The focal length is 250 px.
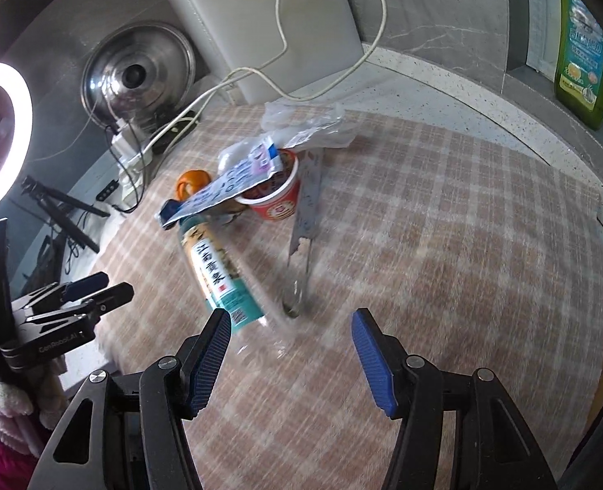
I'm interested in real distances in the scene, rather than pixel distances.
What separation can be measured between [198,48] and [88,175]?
0.473m

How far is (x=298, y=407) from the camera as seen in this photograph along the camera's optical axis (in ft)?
0.529

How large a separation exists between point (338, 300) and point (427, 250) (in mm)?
89

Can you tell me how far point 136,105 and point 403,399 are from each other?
70.1 cm

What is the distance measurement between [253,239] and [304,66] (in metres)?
0.364

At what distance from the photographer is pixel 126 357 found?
0.227 m

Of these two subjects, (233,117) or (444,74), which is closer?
(444,74)

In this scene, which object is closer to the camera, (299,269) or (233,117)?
(299,269)

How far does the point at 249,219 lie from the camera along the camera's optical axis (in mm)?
280

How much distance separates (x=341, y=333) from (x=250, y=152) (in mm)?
217

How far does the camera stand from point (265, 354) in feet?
0.641

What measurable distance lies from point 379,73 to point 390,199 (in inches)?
13.15

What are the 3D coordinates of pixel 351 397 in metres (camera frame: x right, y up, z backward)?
(0.036, -0.109, -0.156)

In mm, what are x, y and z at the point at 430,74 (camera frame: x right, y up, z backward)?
(225, 295, -323)

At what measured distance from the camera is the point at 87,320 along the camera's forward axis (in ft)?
0.405

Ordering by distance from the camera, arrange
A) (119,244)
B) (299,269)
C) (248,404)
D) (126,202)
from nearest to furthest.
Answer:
(248,404), (299,269), (119,244), (126,202)

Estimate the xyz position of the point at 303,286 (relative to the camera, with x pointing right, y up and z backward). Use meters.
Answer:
(0.002, -0.036, -0.222)

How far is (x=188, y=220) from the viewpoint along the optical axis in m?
0.243

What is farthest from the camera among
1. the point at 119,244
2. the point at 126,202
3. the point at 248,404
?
the point at 126,202

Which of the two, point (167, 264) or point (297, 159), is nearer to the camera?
point (297, 159)

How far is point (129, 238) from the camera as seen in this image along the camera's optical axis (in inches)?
13.19

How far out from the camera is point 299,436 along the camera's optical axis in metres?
0.148

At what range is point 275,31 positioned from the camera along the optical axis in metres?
0.323
